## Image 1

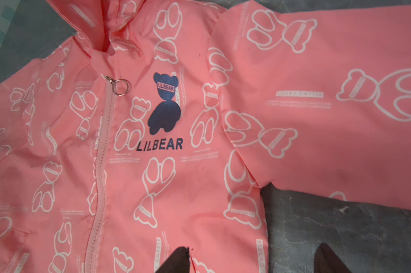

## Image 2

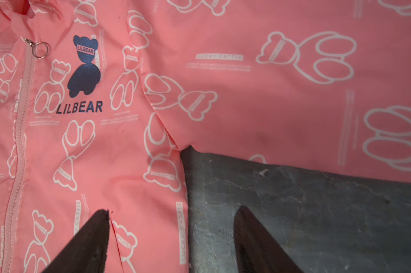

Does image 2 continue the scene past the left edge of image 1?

no

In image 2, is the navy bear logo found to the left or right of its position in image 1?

left

